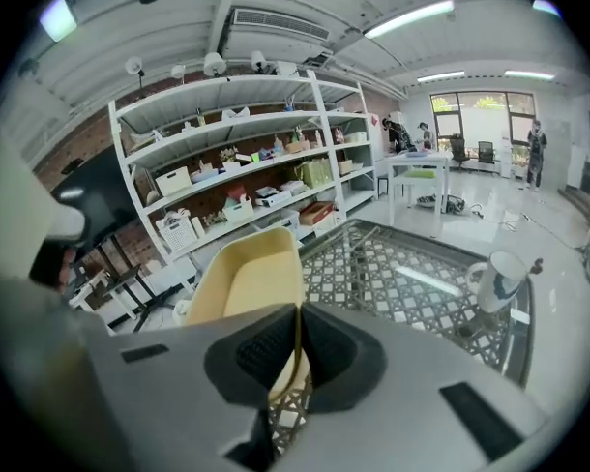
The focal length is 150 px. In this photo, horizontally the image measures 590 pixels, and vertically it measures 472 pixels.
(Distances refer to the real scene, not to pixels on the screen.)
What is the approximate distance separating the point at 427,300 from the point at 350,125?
9.384ft

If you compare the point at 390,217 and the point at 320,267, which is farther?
the point at 390,217

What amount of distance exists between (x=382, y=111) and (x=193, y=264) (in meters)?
5.576

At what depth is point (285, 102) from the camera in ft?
5.375

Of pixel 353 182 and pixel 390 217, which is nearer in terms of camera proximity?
pixel 390 217

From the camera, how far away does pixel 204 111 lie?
1202 millimetres

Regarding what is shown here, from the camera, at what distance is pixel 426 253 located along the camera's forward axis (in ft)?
1.023

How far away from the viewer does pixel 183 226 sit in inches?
38.73

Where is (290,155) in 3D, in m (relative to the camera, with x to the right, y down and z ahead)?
(-0.045, -0.788, 1.314)

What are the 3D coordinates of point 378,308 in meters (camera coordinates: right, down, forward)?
(0.167, 0.146, 0.254)

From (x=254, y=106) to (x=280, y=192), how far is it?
133.9cm

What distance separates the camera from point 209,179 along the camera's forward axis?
1.026m

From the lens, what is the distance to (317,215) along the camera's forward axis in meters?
1.771

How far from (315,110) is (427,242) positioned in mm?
2671

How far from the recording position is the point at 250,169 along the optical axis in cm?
118.5

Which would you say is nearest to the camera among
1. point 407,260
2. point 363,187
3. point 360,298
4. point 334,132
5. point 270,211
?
point 360,298

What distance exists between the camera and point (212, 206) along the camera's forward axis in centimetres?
162.8

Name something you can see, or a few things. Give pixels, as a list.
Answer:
- mug [496, 276]
